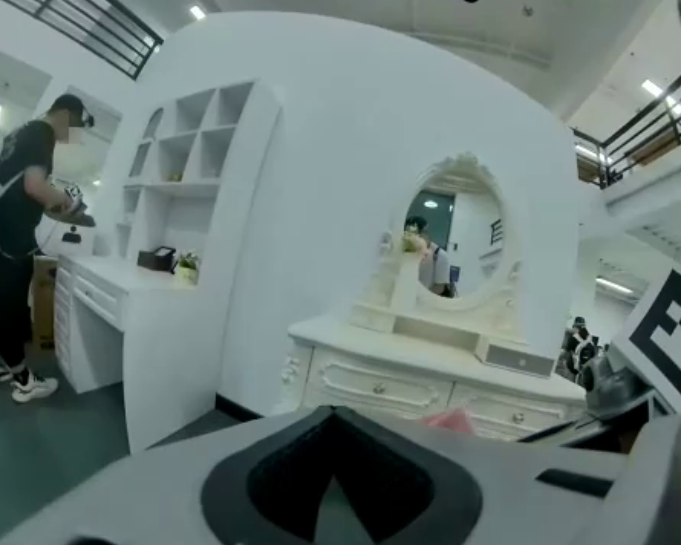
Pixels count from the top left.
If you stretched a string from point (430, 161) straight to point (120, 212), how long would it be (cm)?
It's about 197.1 cm.
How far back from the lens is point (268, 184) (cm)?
I'd say 120.7 cm.
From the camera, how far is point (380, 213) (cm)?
107.0 cm from the camera.
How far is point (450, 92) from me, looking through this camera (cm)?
Close to 105.1 cm.
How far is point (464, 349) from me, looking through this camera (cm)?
Looks like 80.7 cm.
